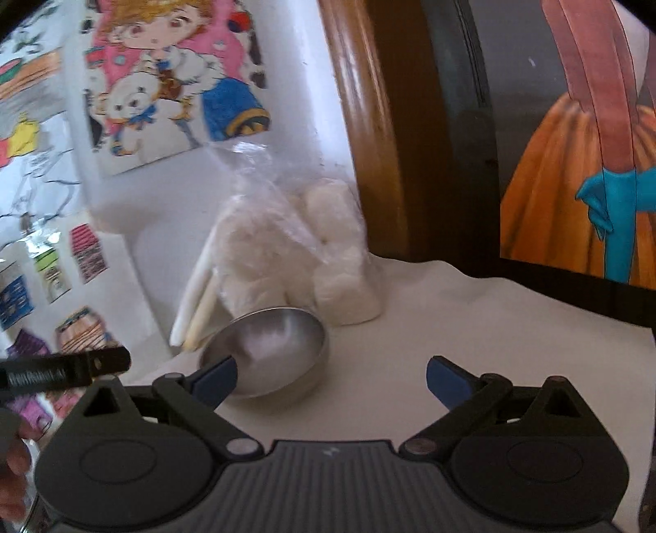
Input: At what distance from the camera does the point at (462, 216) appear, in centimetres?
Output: Around 60.7 centimetres.
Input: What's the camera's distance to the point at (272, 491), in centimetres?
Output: About 4.3 centimetres from the camera.
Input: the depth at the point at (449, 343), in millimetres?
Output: Roughly 293 millimetres.
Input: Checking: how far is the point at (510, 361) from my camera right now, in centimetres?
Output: 24.9 centimetres, roughly.
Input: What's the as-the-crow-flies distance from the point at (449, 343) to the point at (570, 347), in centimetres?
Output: About 13.7 centimetres.
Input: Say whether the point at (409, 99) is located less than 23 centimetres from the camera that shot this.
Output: no
